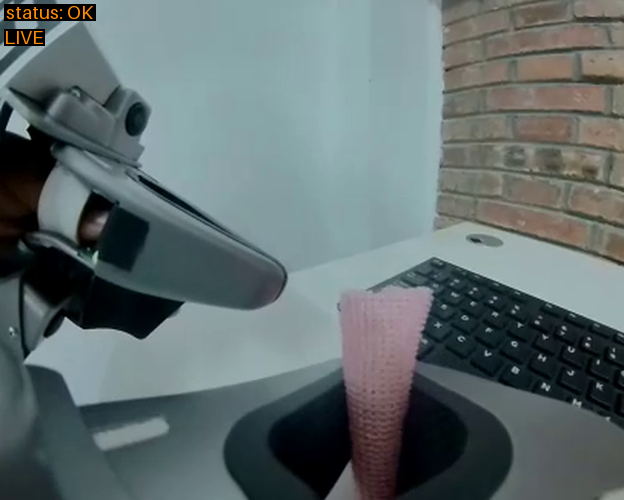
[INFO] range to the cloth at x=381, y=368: 67 mm.
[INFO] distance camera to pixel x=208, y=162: 436 mm.
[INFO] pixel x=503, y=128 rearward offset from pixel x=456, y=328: 185 mm.
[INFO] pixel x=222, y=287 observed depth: 94 mm.
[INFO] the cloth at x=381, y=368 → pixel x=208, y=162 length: 477 mm.
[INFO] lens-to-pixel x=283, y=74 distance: 368 mm.
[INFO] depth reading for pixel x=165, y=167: 422 mm.
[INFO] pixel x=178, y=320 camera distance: 231 mm.
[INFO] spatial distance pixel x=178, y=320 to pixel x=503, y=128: 588 mm.
